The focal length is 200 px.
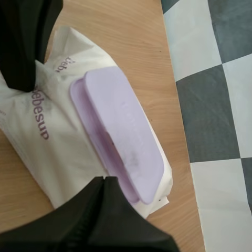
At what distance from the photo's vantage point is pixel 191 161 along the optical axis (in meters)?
0.371

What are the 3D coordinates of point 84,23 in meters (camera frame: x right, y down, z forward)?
(-0.056, -0.141, 0.280)

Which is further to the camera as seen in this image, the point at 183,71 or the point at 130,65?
the point at 183,71

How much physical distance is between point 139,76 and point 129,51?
43 mm

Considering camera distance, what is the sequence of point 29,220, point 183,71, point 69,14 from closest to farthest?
point 29,220
point 69,14
point 183,71

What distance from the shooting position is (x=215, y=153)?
1.114ft

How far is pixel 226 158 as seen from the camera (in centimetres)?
32.6

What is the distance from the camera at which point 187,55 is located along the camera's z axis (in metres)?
0.375

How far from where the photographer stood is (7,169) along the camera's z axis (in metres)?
0.187

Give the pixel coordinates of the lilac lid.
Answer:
(123, 131)

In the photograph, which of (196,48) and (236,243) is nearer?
(236,243)

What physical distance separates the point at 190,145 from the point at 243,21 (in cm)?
21.5

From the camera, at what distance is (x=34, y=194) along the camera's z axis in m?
0.197

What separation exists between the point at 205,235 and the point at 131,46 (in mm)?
346

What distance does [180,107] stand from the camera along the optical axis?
389 millimetres

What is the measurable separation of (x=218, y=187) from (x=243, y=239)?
0.266 ft

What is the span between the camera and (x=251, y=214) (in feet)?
0.966

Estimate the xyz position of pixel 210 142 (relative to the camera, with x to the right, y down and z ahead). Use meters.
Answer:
(0.146, 0.029, 0.346)
